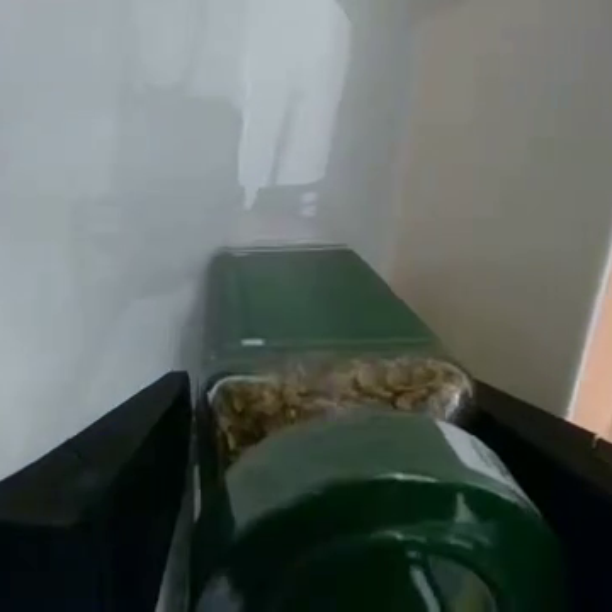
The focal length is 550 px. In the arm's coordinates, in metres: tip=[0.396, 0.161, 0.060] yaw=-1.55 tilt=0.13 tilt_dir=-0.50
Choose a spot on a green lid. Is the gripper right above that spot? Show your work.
Green lid: pixel (373, 509)
Spot straight below the gripper: (309, 399)
Error right in the image ≈ -0.002 m
Error up in the image ≈ 0.008 m, ignoring height (the point only appears below the landing spot because of the viewpoint)
Image right, in the arm's axes = (cos(yaw), sin(yaw)) = (cos(-1.55), sin(-1.55)) = (0.021, -1.000)
Image up, in the arm's axes = (-sin(yaw), cos(yaw)) = (1.000, 0.021)
Move = error right · image right + error up · image up = -0.002 · (0.021, -1.000) + 0.008 · (1.000, 0.021) = (0.008, 0.002) m
New position = tip + move = (0.396, 0.161) + (0.008, 0.002) = (0.404, 0.163) m
Distance to move = √(0.008² + 0.002²) = 0.008 m
Lined up (within 0.02 m)? 0.008 < 0.02, so yes
